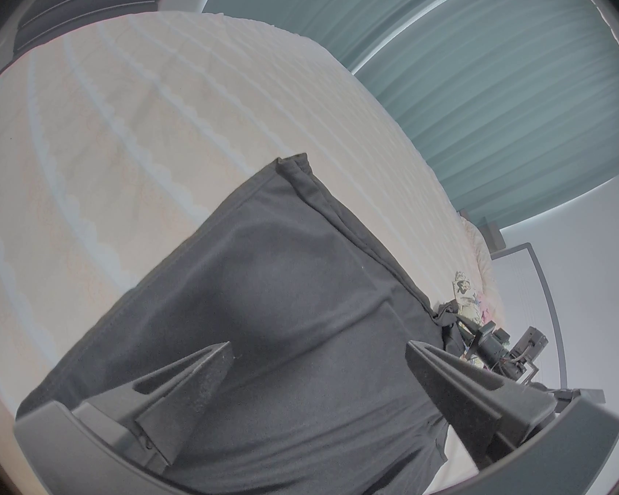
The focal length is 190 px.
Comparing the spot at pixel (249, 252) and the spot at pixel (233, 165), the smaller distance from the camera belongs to the spot at pixel (249, 252).
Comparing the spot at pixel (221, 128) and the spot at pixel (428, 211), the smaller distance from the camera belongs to the spot at pixel (221, 128).
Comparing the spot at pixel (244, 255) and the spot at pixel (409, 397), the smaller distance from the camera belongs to the spot at pixel (244, 255).
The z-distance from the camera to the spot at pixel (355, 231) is 25.1 centimetres.
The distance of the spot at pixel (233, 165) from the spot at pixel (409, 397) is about 38.2 centimetres.
